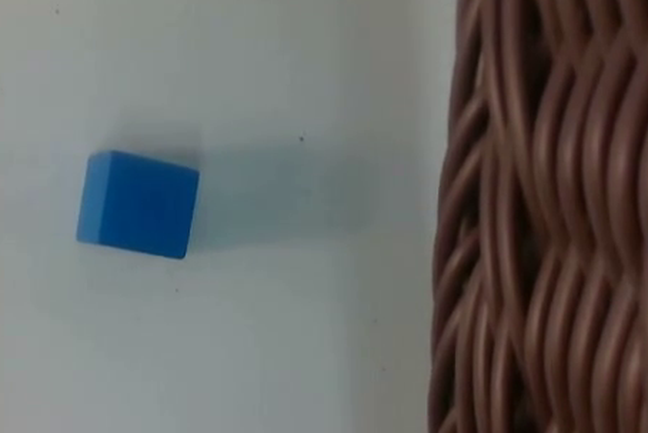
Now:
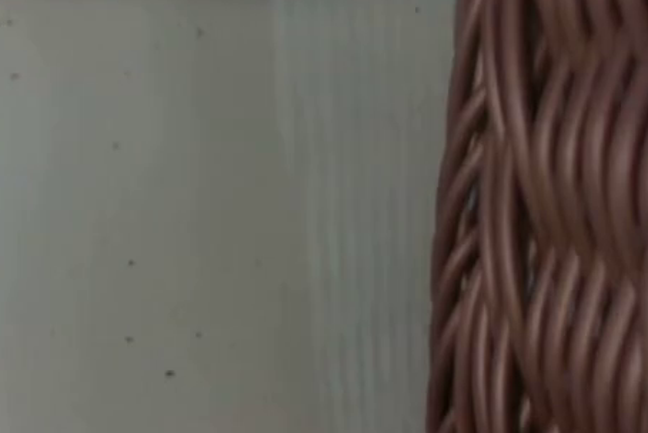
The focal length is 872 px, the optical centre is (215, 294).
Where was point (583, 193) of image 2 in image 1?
moved
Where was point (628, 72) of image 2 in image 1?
moved
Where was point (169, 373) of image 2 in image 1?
out of view
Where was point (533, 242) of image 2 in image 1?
moved
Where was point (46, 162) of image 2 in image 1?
out of view
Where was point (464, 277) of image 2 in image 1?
moved
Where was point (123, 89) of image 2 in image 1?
out of view
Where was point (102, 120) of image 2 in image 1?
out of view
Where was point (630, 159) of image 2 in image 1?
moved
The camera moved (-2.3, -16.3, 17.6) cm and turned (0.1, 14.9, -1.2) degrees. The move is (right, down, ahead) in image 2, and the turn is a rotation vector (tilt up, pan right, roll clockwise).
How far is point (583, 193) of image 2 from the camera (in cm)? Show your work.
Same point in image 1: it moved, so can't triangulate
Estimated depth ≈ 10.6 cm
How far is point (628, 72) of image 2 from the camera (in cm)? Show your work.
Same point in image 1: it moved, so can't triangulate
Estimated depth ≈ 10.1 cm
